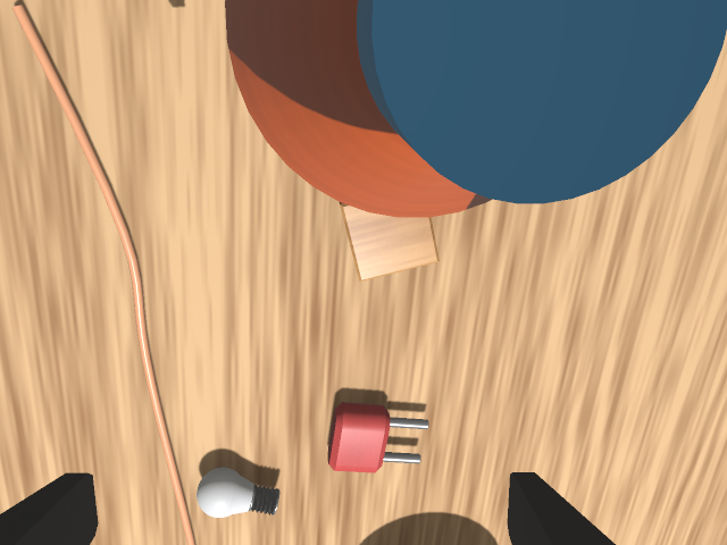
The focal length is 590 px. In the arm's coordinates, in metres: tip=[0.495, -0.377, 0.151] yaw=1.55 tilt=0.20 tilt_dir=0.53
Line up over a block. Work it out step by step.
Block: at (387, 242)
Spot straight below the gripper: (299, 221)
Error right in the image ≈ 0.030 m
Error up in the image ≈ 0.001 m
Image right, in the arm's axes = (cos(yaw), sin(yaw)) = (cos(1.55), sin(1.55)) = (0.021, 1.000)
Image up, in the arm's axes = (-sin(yaw), cos(yaw)) = (-1.000, 0.021)
Move = error right · image right + error up · image up = 0.030 · (0.021, 1.000) + 0.001 · (-1.000, 0.021) = (0.000, 0.030) m
Target = tip + move = (0.495, -0.377) + (0.000, 0.030) = (0.495, -0.347) m
Distance to move = √(0.000² + 0.030²) = 0.030 m
Lined up already (within 0.02 m)? 0.030 ≥ 0.02, so no
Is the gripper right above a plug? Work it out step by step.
Plug: at (366, 437)
Spot straight below the gripper: (299, 221)
Error right in the image ≈ 0.025 m
Error up in the image ≈ -0.093 m
Image right, in the arm's axes = (cos(yaw), sin(yaw)) = (cos(1.55), sin(1.55)) = (0.021, 1.000)
Image up, in the arm's axes = (-sin(yaw), cos(yaw)) = (-1.000, 0.021)
Move = error right · image right + error up · image up = 0.025 · (0.021, 1.000) + (-0.093) · (-1.000, 0.021) = (0.094, 0.023) m
Target = tip + move = (0.495, -0.377) + (0.094, 0.023) = (0.589, -0.354) m
Distance to move = √(0.094² + 0.023²) = 0.097 m
Lined up (within 0.02 m)? 0.097 ≥ 0.02, so no
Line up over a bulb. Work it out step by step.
Bulb: at (234, 494)
Spot straight below the gripper: (299, 221)
Error right in the image ≈ -0.033 m
Error up in the image ≈ -0.118 m
Image right, in the arm's axes = (cos(yaw), sin(yaw)) = (cos(1.55), sin(1.55)) = (0.021, 1.000)
Image up, in the arm's axes = (-sin(yaw), cos(yaw)) = (-1.000, 0.021)
Move = error right · image right + error up · image up = -0.033 · (0.021, 1.000) + (-0.118) · (-1.000, 0.021) = (0.117, -0.035) m
Target = tip + move = (0.495, -0.377) + (0.117, -0.035) = (0.612, -0.412) m
Distance to move = √(0.117² + (-0.035)²) = 0.122 m
Lined up already (within 0.02 m)? 0.122 ≥ 0.02, so no
